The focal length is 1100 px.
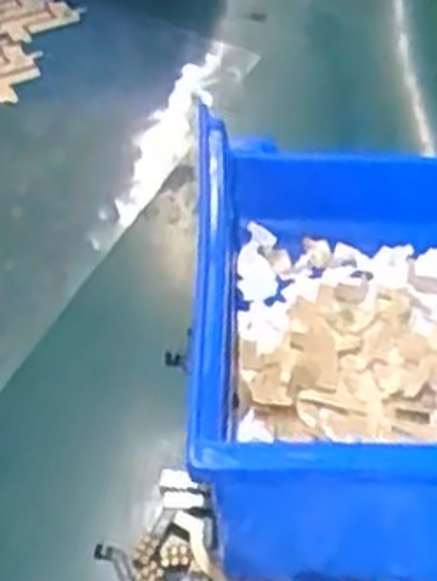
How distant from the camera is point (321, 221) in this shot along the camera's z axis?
35.4 centimetres

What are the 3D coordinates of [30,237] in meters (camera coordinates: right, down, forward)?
(-0.065, -0.018, 0.374)

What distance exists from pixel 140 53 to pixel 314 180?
0.13 metres

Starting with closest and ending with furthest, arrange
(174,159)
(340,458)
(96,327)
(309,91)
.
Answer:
1. (340,458)
2. (96,327)
3. (174,159)
4. (309,91)

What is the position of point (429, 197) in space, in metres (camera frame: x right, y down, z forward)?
(0.067, -0.030, 0.349)

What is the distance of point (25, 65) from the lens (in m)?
0.43

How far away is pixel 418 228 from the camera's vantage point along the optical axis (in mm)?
354

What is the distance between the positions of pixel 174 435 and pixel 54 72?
0.572 ft

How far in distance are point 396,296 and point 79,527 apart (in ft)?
0.40

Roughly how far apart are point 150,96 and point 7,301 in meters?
0.11

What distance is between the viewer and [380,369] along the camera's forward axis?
0.33 meters

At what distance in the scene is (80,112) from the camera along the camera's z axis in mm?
419

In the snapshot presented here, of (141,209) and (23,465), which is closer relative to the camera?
(23,465)

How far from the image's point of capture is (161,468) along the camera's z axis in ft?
1.02

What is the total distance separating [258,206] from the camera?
0.35m

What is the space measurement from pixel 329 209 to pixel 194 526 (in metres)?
0.11

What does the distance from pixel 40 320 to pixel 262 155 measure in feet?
0.29

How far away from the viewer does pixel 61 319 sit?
0.35 meters

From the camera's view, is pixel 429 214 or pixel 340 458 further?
pixel 429 214

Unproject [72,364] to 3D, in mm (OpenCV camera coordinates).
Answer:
(-45, 23, 342)

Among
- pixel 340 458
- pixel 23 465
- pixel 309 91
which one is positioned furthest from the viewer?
pixel 309 91

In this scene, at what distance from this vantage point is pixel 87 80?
430mm
